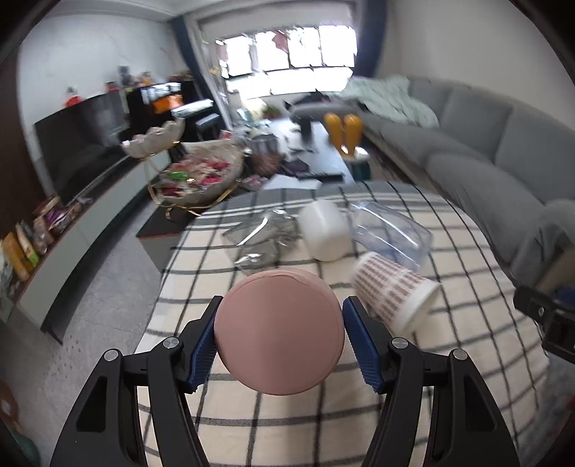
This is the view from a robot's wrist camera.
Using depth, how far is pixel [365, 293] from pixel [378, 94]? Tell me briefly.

About 2484 mm.

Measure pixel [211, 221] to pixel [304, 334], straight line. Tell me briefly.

Straight line: 377 mm.

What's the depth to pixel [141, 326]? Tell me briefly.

It's 798 mm away.

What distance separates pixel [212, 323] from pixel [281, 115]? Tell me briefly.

I'd say 4814 mm.

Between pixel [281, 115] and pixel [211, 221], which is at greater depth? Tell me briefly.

The more distant is pixel [281, 115].

